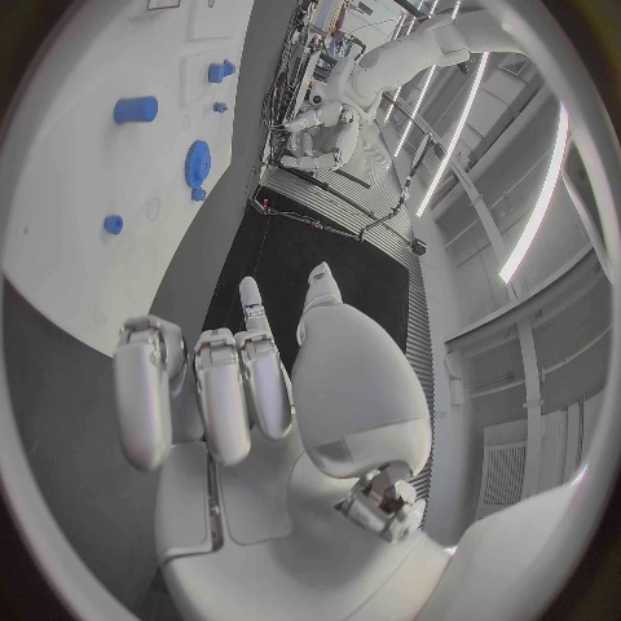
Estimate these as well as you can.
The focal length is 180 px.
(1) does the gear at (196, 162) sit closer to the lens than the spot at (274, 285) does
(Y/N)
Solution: Y.
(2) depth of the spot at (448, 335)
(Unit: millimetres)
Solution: Around 1507 millimeters.
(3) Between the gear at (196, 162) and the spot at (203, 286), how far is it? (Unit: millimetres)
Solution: Around 308 millimeters.
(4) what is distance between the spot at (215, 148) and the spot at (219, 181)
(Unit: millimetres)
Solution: Around 91 millimeters.
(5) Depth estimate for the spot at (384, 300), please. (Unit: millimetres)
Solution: Around 1056 millimeters.
